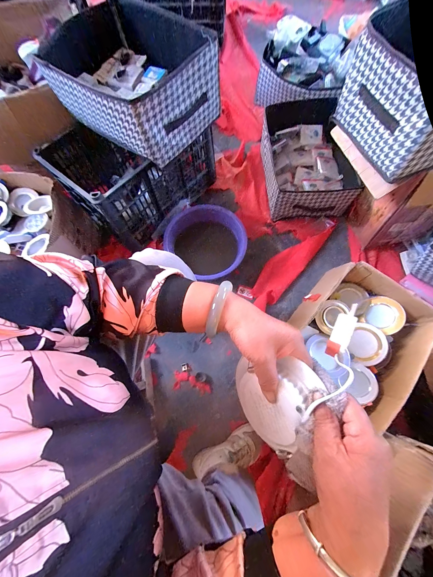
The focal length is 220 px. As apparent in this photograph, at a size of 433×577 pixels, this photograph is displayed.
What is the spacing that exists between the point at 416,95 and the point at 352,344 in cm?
50.8

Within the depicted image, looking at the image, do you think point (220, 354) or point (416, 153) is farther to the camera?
point (220, 354)

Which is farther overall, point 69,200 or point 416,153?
point 69,200

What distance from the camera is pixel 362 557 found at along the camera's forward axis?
0.165m

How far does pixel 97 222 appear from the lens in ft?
2.464

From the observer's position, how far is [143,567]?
0.626ft

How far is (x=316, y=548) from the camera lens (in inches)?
6.83

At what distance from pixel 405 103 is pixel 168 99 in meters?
0.504

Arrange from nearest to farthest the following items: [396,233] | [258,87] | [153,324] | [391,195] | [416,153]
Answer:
[153,324] → [416,153] → [391,195] → [396,233] → [258,87]

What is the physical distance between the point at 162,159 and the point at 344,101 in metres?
0.509

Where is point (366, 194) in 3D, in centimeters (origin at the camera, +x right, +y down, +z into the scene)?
(51.0, -31.8, 76.3)

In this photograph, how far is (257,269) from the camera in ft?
2.799

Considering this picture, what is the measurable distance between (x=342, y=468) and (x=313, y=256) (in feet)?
2.627

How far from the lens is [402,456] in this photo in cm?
36.0

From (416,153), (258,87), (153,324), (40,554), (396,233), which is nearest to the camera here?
(40,554)

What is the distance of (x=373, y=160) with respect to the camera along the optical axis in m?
0.569

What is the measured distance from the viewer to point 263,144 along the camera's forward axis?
0.890 m

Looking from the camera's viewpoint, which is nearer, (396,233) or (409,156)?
(409,156)

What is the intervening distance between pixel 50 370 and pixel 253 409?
23.2 cm

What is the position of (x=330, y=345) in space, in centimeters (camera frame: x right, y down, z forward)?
(15.3, 7.8, 29.7)

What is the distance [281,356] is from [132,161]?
40.50 inches

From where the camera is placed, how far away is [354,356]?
515mm

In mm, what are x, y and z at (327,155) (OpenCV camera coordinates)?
(447, -534, 904)
